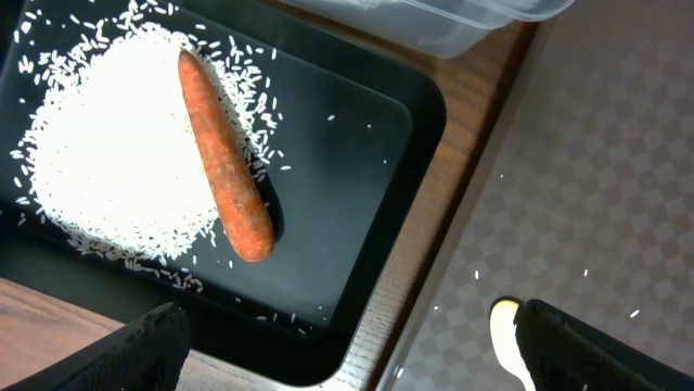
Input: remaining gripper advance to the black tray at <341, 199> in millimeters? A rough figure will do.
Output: 132 mm
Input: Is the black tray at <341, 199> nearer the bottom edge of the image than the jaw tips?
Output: no
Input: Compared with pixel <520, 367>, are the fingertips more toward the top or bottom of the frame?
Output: top
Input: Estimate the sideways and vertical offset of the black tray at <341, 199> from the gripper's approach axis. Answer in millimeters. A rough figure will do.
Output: left by 5 mm and down by 29 mm
